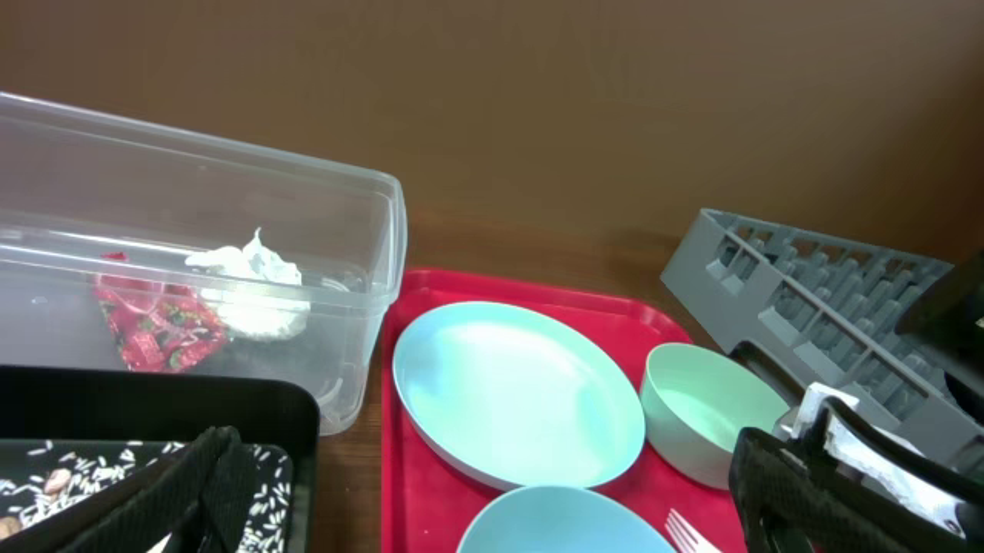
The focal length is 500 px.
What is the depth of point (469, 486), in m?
0.293
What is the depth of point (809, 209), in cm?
73.2
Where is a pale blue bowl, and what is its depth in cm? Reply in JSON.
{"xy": [555, 519], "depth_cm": 25.3}
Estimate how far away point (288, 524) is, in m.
0.245
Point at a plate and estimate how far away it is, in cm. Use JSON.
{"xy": [517, 397], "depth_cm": 36.9}
